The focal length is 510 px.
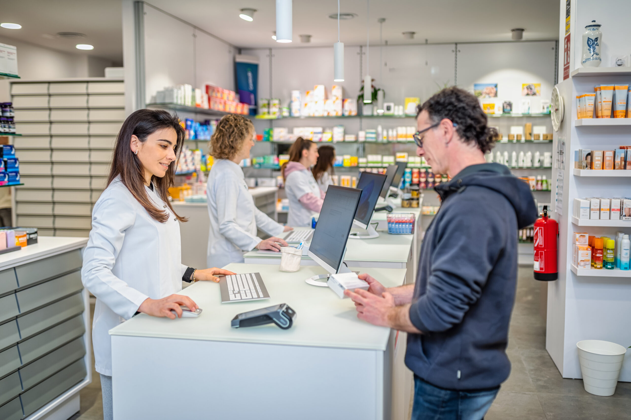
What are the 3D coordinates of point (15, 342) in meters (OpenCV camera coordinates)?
(-1.51, 0.67, 2.55)

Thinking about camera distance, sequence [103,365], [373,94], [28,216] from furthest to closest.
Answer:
[373,94], [28,216], [103,365]

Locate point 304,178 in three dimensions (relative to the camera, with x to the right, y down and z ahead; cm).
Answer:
(-10, -30, 471)

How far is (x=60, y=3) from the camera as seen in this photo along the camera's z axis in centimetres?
542

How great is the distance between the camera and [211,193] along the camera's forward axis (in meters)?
3.34

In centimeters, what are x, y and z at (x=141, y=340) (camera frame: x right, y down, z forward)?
(-57, 43, 165)

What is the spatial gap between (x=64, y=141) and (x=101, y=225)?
13.9ft

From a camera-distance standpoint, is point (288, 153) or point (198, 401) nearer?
point (198, 401)

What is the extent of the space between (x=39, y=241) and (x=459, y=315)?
2.65m

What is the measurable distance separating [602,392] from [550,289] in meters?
0.85

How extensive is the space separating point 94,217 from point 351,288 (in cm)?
97

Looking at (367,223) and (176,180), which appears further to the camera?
(176,180)

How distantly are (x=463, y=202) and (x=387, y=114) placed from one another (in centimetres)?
637

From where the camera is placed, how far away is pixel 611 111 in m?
3.27

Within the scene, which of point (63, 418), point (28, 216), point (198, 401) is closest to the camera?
point (198, 401)

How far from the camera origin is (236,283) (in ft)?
7.22

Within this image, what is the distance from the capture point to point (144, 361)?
5.43ft

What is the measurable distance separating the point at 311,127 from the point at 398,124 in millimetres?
1341

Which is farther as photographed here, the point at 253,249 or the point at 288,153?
the point at 288,153

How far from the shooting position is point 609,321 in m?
3.49

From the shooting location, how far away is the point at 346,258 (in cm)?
282

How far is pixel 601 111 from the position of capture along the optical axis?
3.26 metres

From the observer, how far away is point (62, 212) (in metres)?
5.60
